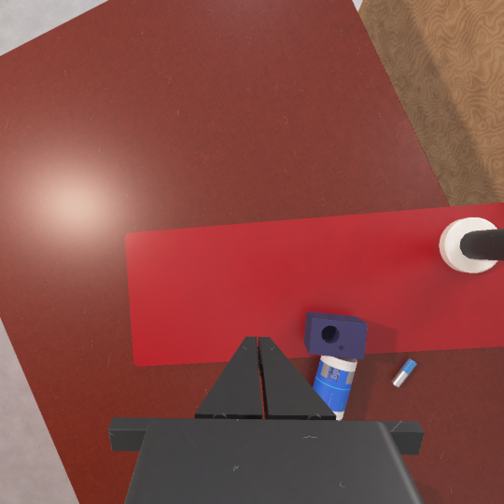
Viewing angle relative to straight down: 1 degree
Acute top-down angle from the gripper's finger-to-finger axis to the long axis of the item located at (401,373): 54 degrees
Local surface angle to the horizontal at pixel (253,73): 0 degrees
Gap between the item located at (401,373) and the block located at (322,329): 3.2 inches
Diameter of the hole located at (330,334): 1.1 inches
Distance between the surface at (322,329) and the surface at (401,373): 6.7 inches
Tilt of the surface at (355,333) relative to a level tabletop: 0 degrees
